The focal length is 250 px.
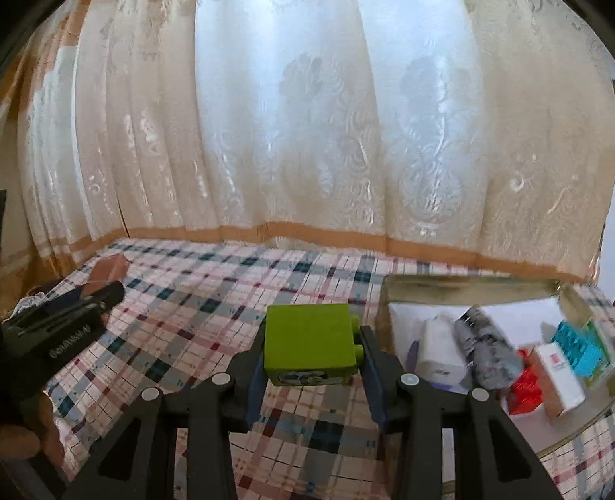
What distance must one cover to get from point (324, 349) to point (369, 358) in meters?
0.02

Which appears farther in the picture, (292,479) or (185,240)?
(185,240)

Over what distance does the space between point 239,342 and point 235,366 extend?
15.2cm

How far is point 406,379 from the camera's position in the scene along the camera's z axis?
71mm

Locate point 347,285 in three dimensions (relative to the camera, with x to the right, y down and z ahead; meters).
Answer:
(0.051, 0.044, 0.304)

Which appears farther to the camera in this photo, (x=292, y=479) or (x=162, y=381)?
(x=162, y=381)

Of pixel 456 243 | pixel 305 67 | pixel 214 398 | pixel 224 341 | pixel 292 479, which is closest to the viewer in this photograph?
pixel 214 398

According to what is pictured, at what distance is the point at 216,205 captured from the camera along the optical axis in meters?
0.39

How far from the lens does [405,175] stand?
30.0 cm

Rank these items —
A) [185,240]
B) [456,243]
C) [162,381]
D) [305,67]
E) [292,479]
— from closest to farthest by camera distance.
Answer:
[292,479] < [162,381] < [305,67] < [456,243] < [185,240]

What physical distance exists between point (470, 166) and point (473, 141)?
0.04 metres

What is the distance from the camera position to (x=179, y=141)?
34.3cm

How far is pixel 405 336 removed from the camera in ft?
0.68

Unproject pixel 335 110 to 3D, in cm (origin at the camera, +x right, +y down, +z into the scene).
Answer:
(3.3, -17.7, 27.4)

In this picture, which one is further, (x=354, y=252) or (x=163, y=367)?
(x=354, y=252)

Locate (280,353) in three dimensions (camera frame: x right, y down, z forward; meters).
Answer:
(-0.011, 0.042, 0.093)

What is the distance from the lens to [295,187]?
366mm

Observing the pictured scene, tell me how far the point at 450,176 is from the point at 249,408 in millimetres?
326

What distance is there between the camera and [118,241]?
1.624 ft

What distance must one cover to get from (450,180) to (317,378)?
0.968 ft

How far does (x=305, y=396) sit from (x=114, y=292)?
0.572ft

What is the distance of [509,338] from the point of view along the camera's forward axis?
18.4 centimetres

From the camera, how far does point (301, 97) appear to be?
0.961 ft
